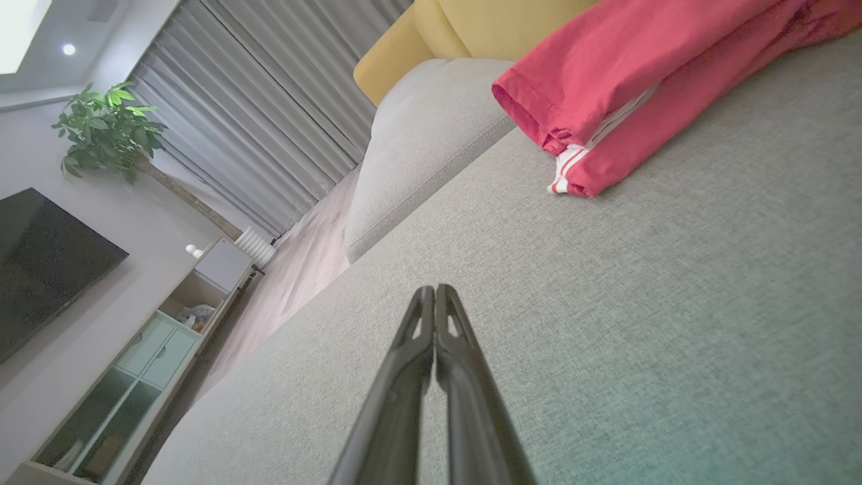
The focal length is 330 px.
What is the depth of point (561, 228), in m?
0.210
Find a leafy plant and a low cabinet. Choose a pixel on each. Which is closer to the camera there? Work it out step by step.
Leafy plant: pixel (107, 127), depth ≈ 244.4 cm
Low cabinet: pixel (155, 349), depth ≈ 190.9 cm
Depths: 190.9 < 244.4
Closer to the camera: low cabinet
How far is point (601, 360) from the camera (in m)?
0.146
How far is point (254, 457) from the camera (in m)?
0.277
